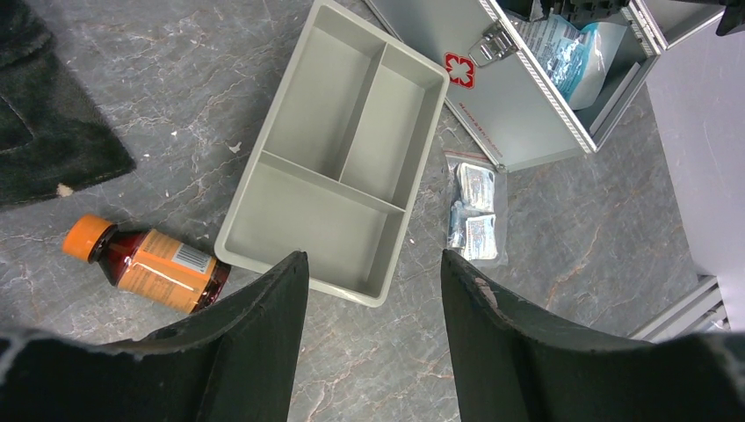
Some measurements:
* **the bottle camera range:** 24.6 centimetres
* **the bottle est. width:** 4.2 centimetres
